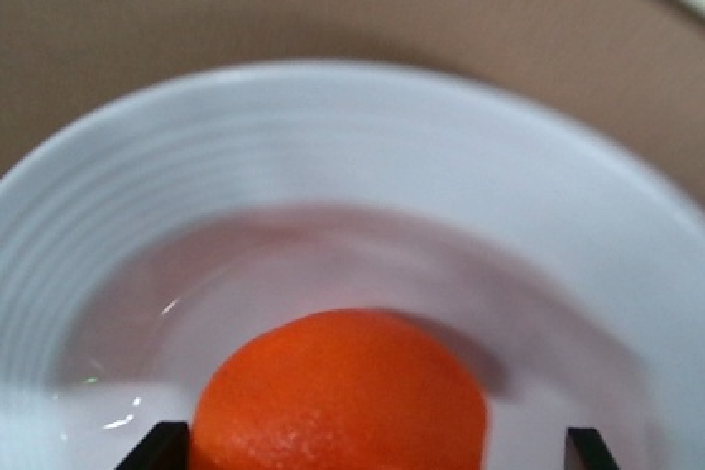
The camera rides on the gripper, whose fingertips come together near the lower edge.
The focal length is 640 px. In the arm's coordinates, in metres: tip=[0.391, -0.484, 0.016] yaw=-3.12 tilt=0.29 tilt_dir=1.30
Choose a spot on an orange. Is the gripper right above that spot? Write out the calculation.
Orange: pixel (333, 455)
Going straight down, the gripper lands at: (378, 463)
Offset right in the picture ≈ -0.004 m
Offset up in the picture ≈ 0.025 m
Picture right, in the arm's axes = (cos(yaw), sin(yaw)) = (cos(-3.12), sin(-3.12)) = (-1.000, -0.022)
Picture up, in the arm's axes = (-sin(yaw), cos(yaw)) = (0.022, -1.000)
Move = offset right · picture right + offset up · picture up = -0.004 · (-1.000, -0.022) + 0.025 · (0.022, -1.000) = (0.005, -0.025) m
Goal = tip + move = (0.391, -0.484) + (0.005, -0.025) = (0.396, -0.509) m
Length of the move = √(0.005² + (-0.025)²) = 0.025 m
Lined up (within 0.02 m)? 0.025 ≥ 0.02, so no
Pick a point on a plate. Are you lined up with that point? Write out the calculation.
Plate: pixel (664, 315)
Going straight down, the gripper lands at: (378, 463)
Offset right in the picture ≈ 0.065 m
Offset up in the picture ≈ 0.046 m
Picture right, in the arm's axes = (cos(yaw), sin(yaw)) = (cos(-3.12), sin(-3.12)) = (-1.000, -0.022)
Picture up, in the arm's axes = (-sin(yaw), cos(yaw)) = (0.022, -1.000)
Move = offset right · picture right + offset up · picture up = 0.065 · (-1.000, -0.022) + 0.046 · (0.022, -1.000) = (-0.064, -0.047) m
Goal = tip + move = (0.391, -0.484) + (-0.064, -0.047) = (0.327, -0.531) m
Length of the move = √((-0.064)² + (-0.047)²) = 0.079 m
Lined up (within 0.02 m)? 0.079 ≥ 0.02, so no
